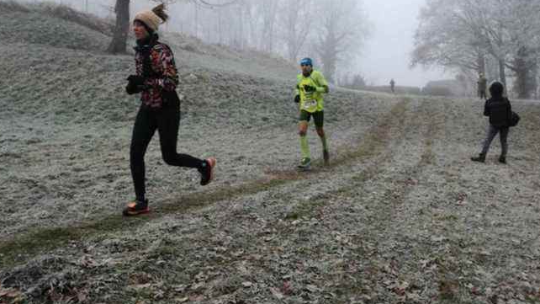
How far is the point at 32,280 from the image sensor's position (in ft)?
11.2

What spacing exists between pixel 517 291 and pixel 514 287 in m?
0.07

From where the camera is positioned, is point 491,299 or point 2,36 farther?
point 2,36

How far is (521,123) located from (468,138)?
457 centimetres

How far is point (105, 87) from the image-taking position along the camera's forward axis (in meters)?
15.3

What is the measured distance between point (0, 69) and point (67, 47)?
441 centimetres

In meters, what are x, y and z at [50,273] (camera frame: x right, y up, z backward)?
(-1.78, -0.98, -3.48)

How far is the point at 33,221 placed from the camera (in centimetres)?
482

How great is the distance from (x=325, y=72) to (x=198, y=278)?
56.4 meters

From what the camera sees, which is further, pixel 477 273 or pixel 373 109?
pixel 373 109

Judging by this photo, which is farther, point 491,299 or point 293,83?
point 293,83

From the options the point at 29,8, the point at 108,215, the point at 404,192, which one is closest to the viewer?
the point at 108,215

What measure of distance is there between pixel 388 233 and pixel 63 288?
136 inches

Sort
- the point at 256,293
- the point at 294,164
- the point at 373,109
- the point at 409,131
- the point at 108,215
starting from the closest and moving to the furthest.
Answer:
the point at 256,293
the point at 108,215
the point at 294,164
the point at 409,131
the point at 373,109

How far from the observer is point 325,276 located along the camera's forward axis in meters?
3.89

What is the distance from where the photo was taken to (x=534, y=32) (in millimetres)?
19344

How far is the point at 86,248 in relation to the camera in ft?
13.3

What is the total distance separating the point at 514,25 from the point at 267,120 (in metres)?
19.5

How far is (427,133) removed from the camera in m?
15.3

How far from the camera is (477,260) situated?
443 centimetres

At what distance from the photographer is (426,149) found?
39.8 feet

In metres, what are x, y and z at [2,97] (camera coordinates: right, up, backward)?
(-8.81, 1.80, -14.03)

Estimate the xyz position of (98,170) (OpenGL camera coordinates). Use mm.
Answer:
(-3010, -324, -7486)
